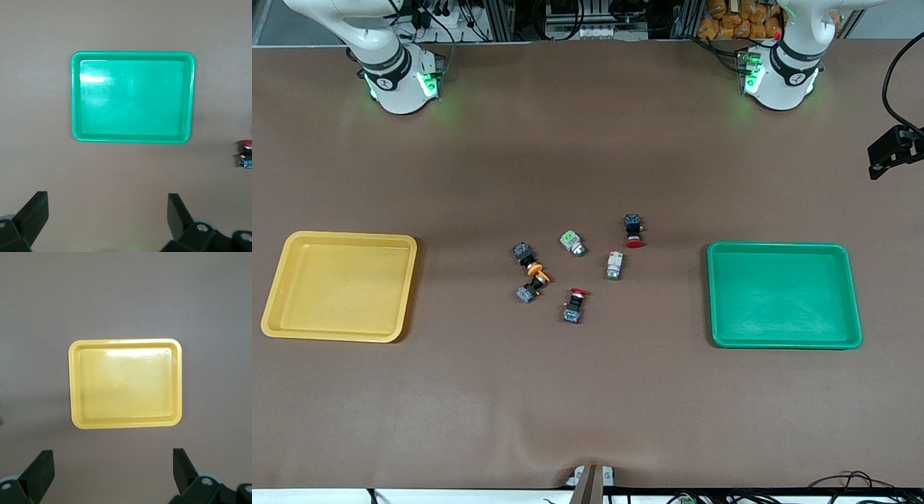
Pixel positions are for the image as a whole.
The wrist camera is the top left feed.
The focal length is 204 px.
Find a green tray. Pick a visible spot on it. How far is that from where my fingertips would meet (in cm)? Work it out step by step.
Where the fingertips would meet: at (108, 205), depth ≈ 16.4 cm
Green tray: at (132, 96), depth ≈ 58.8 cm
Forward = object depth - fingertip depth = 58.8 - 16.4 = 42.4 cm
Right of the fingertips ≈ 4.4 cm
Down from the fingertips ≈ -15.3 cm
Distance = √(forward² + right² + down²) = √(42.4² + 4.4² + (-15.3)²) = 45.3 cm
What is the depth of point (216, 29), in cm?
54.8
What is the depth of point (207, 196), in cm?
63.2
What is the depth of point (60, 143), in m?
0.62
